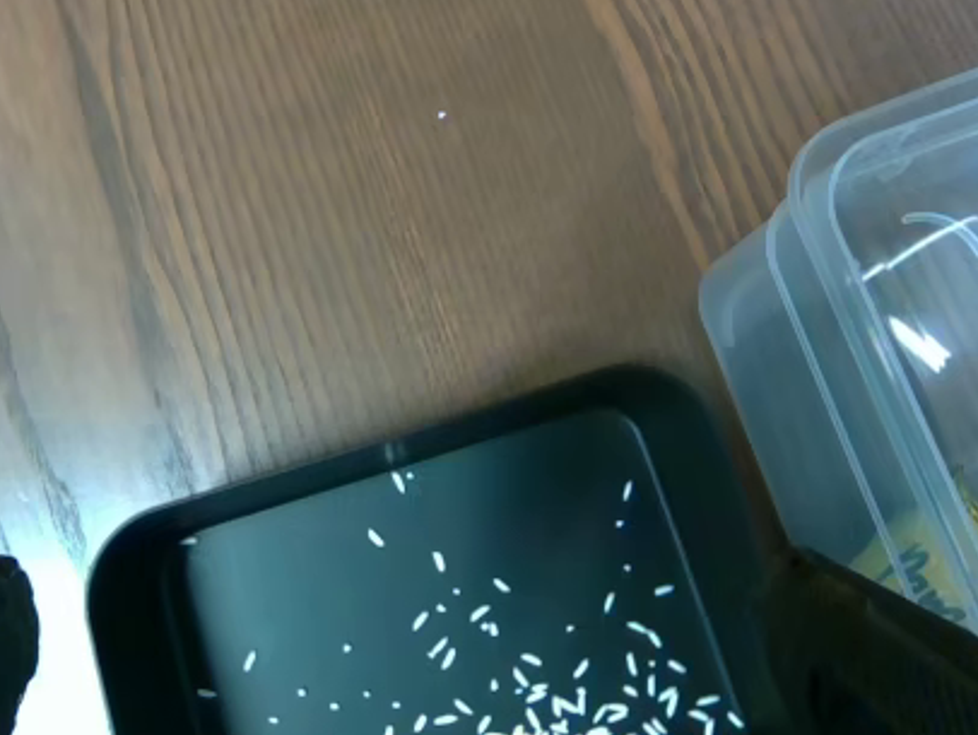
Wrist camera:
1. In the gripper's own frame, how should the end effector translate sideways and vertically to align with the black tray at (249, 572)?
46 mm left; 115 mm down
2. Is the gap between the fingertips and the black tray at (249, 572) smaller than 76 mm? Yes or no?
No
